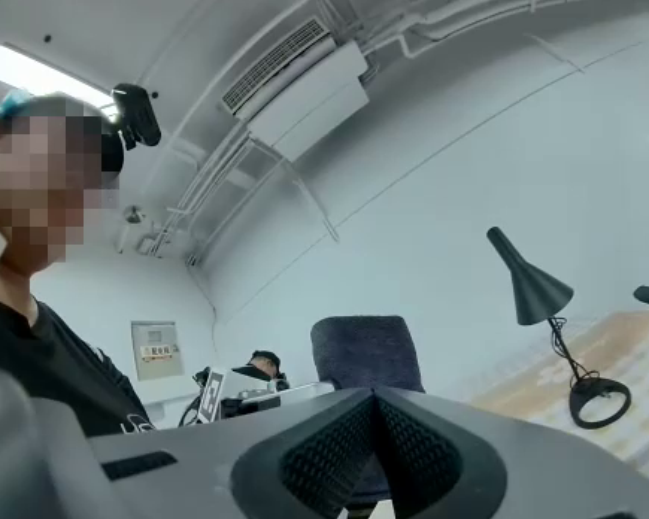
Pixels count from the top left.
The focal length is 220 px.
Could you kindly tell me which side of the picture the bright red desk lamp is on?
The right, but it's black, not red.

Estimate depth: point [473, 363]. I need it in m.
1.02 meters.

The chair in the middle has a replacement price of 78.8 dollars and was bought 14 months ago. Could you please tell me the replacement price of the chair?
The chair's replacement price is 78.8 dollars.

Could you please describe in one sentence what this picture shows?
A tilted view of a white-walled room shows a person in a dark top on the left, another person partly hidden in the background, a dark chair, a desk lamp on the right, and dark textured gripper fingers at the bottom.

Check: the lamp seen at [537, 288] nearer than 0.9 meters to camera? (Y/N)
Y.

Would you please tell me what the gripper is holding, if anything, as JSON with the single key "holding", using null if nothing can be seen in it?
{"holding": null}

